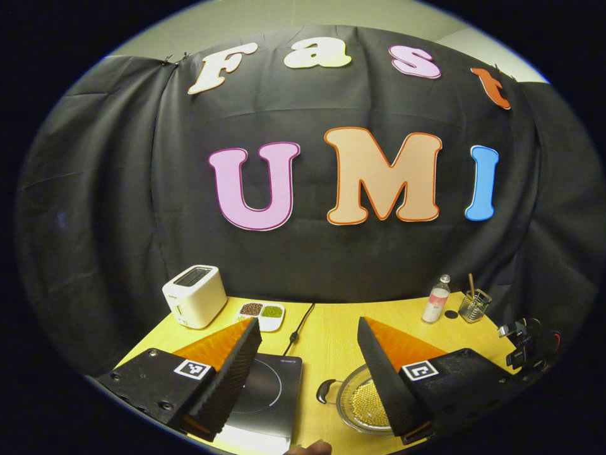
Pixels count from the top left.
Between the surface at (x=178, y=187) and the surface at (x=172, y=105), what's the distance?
About 40.3 cm.

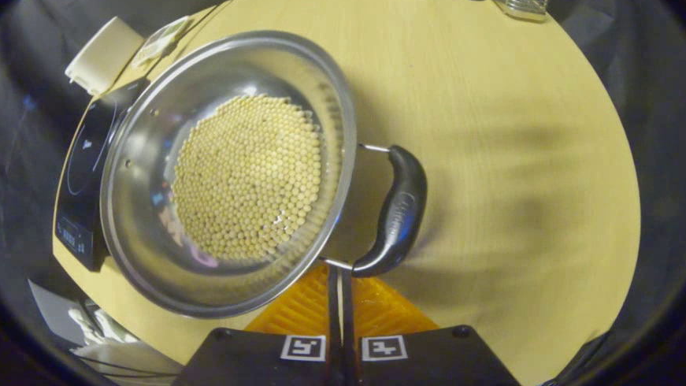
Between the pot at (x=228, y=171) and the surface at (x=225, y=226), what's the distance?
About 6.2 cm.

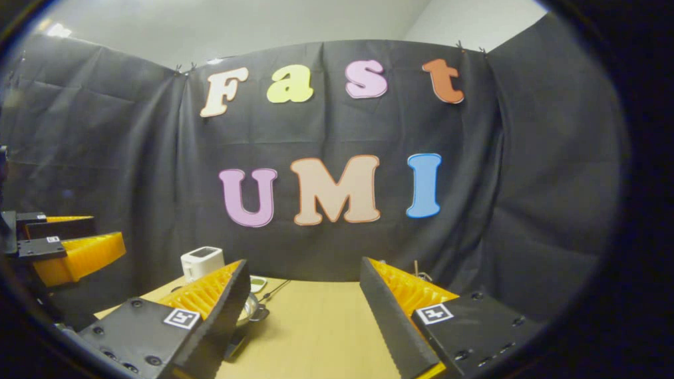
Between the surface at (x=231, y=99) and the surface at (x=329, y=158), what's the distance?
About 62.5 cm.

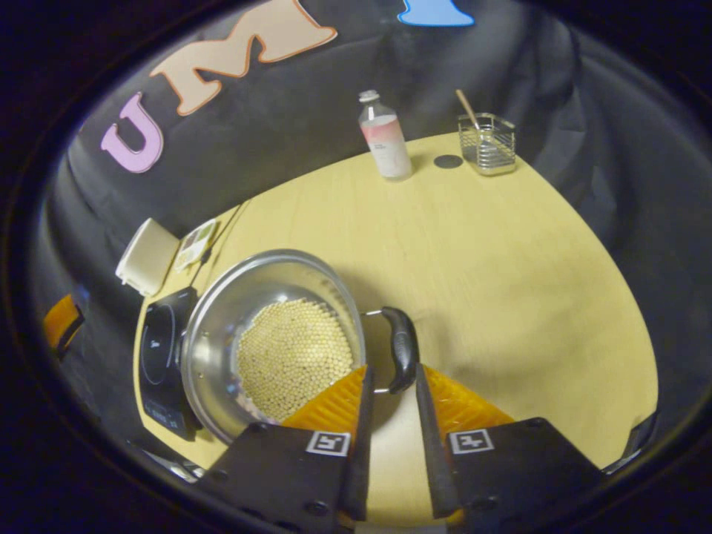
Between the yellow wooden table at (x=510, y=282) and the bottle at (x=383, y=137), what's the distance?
About 30.4 cm.

